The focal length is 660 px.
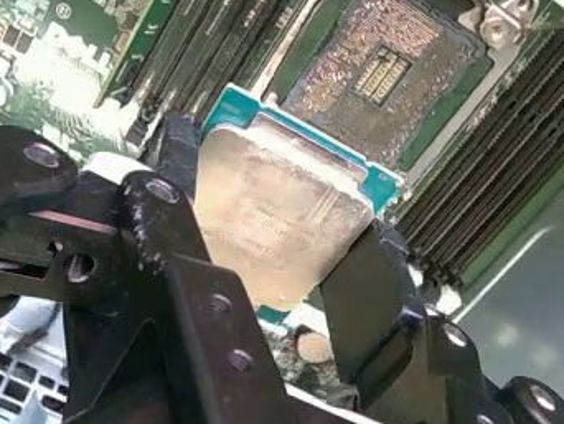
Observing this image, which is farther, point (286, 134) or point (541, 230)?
point (541, 230)

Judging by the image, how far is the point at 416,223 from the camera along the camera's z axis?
274 mm

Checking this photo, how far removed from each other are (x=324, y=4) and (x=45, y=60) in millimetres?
104

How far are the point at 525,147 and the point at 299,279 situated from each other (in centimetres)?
14.5

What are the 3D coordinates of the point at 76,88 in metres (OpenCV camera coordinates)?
(-0.078, -0.047, 0.245)

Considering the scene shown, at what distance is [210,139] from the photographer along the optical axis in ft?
0.444

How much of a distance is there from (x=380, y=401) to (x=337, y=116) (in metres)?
0.153

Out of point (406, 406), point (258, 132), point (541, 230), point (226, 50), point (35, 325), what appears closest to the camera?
point (406, 406)

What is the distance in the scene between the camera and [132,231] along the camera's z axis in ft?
0.324

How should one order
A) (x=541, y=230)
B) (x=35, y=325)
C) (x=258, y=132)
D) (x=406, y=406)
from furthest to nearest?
(x=35, y=325), (x=541, y=230), (x=258, y=132), (x=406, y=406)

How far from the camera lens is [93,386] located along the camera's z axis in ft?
0.308

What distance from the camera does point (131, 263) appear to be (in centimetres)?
9.7

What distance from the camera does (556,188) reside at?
273 mm

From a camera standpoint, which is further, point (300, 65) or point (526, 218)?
point (526, 218)

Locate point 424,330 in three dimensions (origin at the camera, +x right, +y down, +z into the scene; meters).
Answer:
(0.026, 0.022, 0.120)

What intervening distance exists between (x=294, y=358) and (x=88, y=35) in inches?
6.69

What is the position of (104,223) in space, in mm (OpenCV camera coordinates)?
(-29, 2, 104)

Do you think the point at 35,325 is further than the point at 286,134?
Yes

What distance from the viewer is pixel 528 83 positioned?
0.250 meters

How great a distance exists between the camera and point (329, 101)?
25.0cm

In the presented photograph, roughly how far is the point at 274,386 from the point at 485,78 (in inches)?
7.92

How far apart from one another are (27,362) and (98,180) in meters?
0.232

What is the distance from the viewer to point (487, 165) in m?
0.266
